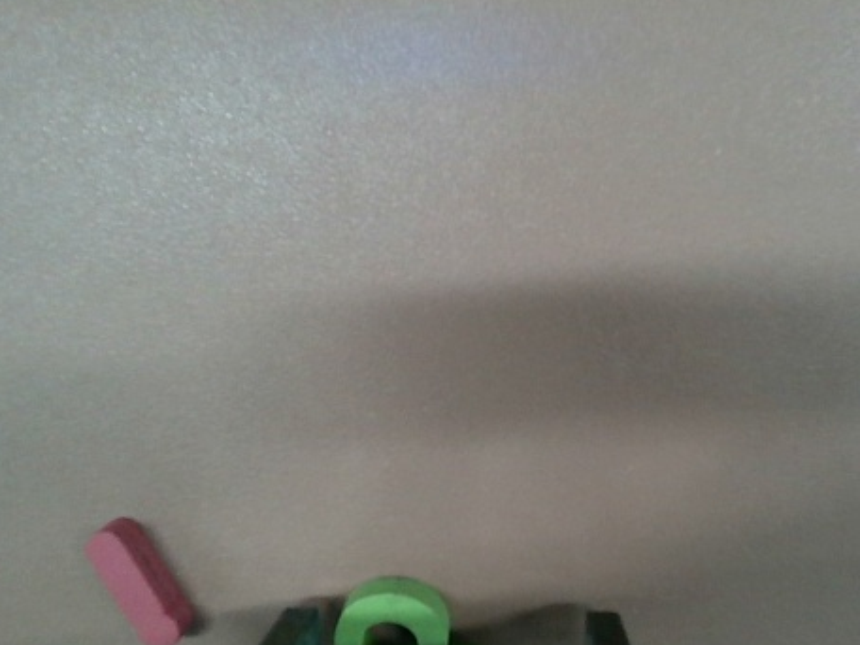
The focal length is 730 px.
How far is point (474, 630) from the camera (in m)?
0.160
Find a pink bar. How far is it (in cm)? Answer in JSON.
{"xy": [119, 549], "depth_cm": 14.8}
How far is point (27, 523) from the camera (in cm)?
15.4
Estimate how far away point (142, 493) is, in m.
0.153
